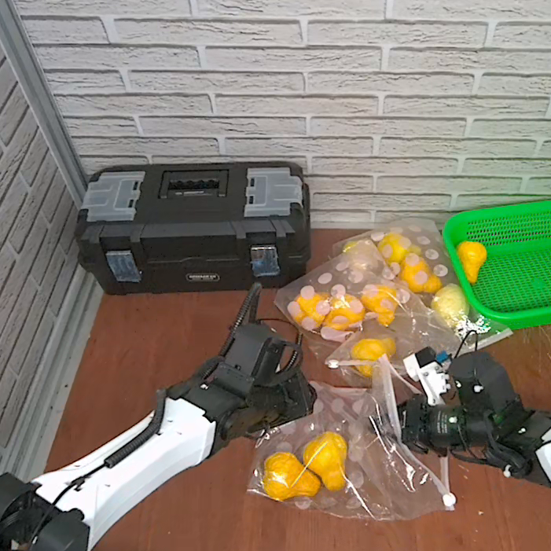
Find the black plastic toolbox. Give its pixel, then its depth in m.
(196, 226), 0.984 m
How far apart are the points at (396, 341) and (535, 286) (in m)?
0.31
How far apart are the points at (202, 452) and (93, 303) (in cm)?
65.2
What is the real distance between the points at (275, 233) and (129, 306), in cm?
34.2
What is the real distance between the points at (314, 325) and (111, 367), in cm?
37.0
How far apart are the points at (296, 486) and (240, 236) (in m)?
0.42
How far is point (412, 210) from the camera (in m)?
1.24
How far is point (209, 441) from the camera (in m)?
0.59
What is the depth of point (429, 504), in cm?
77.6
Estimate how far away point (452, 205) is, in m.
1.23
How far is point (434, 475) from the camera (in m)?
0.78
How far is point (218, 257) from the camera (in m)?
1.02
